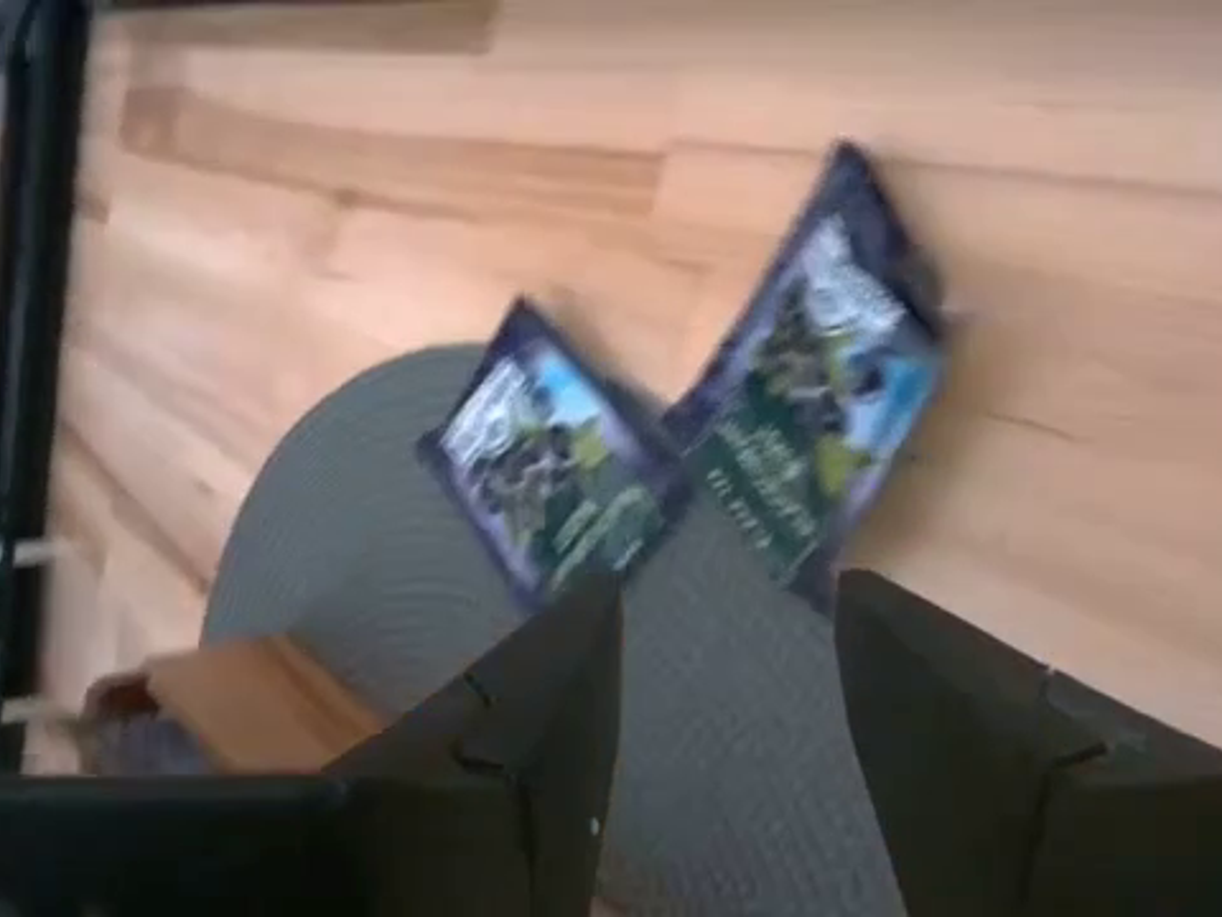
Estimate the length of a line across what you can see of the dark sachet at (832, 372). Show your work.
True size ≈ 6.7 cm
Opposite edges: (738, 522), (913, 247)
Size in pixels = √((913 − 738)² + (522 − 247)²) = 326 px
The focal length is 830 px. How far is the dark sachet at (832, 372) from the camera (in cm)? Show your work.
Depth = focal length × true size / size in pixels = 830 × 6.7 / 326 = 17.1 cm
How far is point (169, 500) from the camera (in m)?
0.39
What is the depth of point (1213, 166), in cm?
13.1
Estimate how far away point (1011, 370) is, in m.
0.15
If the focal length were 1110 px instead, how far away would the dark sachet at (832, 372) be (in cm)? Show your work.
Depth = focal length × true size / size in pixels = 1110 × 6.7 / 326 = 22.8 cm
